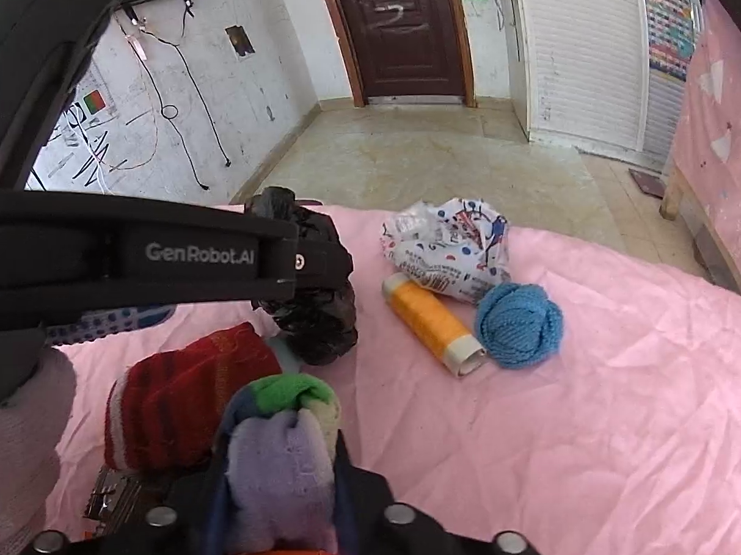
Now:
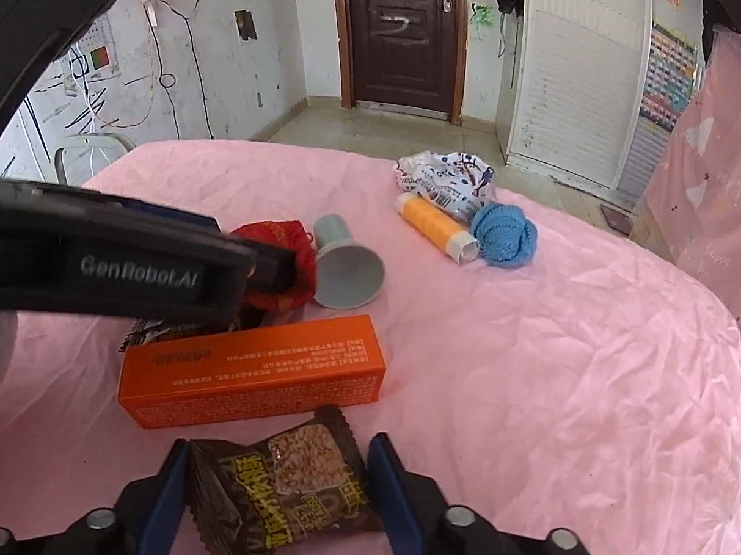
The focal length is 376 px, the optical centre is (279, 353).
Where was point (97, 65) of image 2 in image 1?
[93, 110]
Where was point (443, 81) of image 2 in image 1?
[450, 64]
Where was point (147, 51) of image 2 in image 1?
[142, 86]
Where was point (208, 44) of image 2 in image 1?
[205, 67]
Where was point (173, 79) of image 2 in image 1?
[176, 109]
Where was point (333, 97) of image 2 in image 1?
[344, 98]
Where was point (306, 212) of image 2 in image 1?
hidden
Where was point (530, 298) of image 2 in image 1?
[551, 414]
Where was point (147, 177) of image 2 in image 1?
hidden
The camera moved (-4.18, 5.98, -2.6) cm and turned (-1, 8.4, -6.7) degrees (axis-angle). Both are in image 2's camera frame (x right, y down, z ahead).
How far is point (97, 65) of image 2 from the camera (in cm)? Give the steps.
Match in image 1: (93, 110)
Lens distortion: too large to triangulate
Depth by eye ≈ 83.3 cm
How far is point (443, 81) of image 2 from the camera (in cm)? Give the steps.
Match in image 1: (450, 64)
Lens distortion: too large to triangulate
Depth by eye ≈ 191.7 cm
